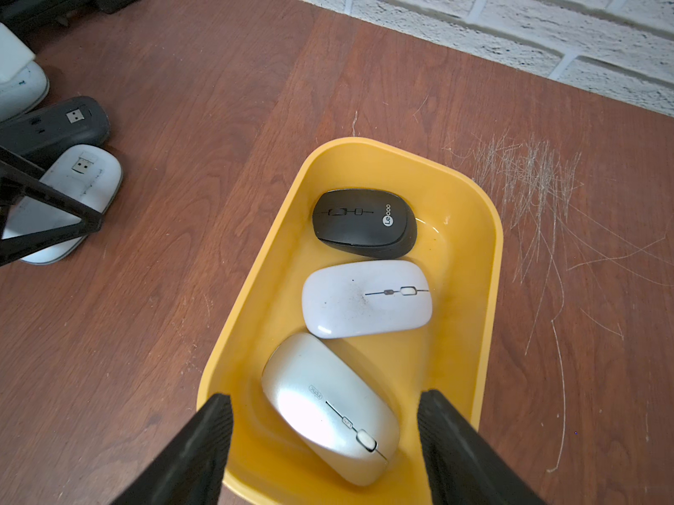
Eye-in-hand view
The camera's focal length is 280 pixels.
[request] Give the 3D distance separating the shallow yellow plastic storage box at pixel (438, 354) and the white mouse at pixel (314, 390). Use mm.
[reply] about 106 mm
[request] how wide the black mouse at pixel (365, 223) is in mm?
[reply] about 58 mm
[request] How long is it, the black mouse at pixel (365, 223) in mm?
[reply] about 96 mm
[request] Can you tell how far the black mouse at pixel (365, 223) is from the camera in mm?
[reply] about 250 mm
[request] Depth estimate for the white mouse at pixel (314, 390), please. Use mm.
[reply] about 205 mm
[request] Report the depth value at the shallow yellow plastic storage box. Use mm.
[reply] about 235 mm
